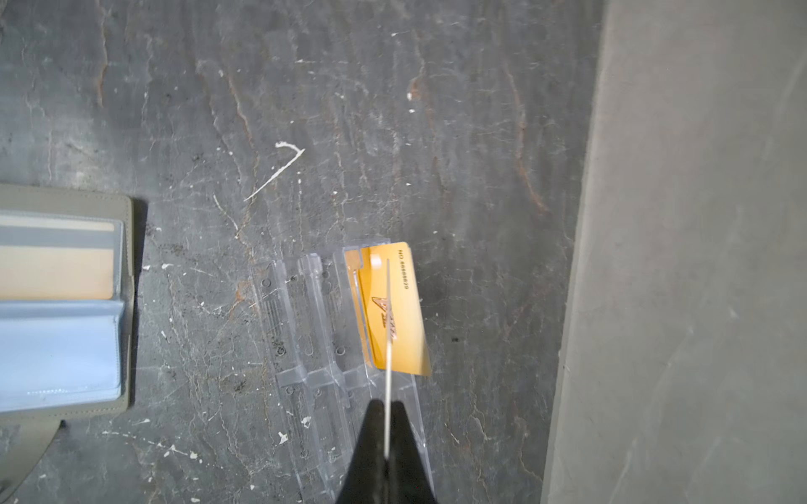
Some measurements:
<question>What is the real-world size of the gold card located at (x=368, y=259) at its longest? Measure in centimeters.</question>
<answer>around 8.2 centimeters</answer>
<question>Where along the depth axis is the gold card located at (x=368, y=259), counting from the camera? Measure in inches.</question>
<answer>It's roughly 7.6 inches from the lens.</answer>
